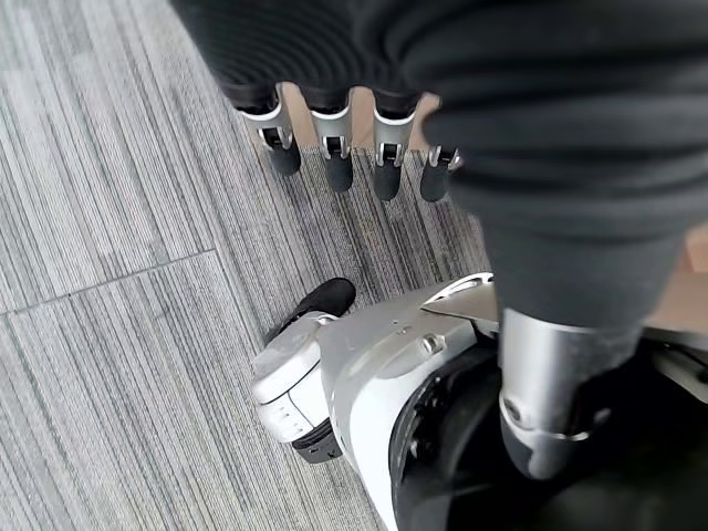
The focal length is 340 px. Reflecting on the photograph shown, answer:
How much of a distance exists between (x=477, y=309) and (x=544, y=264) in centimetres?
9.0

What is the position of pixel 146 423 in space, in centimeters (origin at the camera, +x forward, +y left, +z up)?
(54.8, 34.2, -21.8)

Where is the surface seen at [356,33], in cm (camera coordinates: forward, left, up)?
(6.7, 0.1, 4.8)

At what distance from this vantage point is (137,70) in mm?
555

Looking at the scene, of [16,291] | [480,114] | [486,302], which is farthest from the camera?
[16,291]

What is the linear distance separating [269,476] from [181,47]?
0.73 meters

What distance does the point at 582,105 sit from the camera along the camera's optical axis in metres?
0.05

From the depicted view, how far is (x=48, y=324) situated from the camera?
525 mm

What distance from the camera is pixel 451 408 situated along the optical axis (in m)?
0.12

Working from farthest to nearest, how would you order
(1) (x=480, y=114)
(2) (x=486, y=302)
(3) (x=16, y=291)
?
(3) (x=16, y=291) > (2) (x=486, y=302) > (1) (x=480, y=114)

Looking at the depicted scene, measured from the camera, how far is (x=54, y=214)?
20.87 inches

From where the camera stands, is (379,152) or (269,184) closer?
(379,152)

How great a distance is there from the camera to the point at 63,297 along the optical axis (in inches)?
20.90

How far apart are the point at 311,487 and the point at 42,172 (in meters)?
0.66

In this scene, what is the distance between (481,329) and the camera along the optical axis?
0.14m

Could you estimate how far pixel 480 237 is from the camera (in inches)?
26.07

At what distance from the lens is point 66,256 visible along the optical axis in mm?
532

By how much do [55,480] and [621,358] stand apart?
74.4cm

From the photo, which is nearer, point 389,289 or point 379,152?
point 379,152

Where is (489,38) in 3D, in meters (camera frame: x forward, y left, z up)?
(0.051, -0.019, 0.036)

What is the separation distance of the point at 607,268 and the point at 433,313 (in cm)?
11.7

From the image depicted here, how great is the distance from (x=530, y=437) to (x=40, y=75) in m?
0.79

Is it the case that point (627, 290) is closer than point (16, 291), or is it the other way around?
point (627, 290)
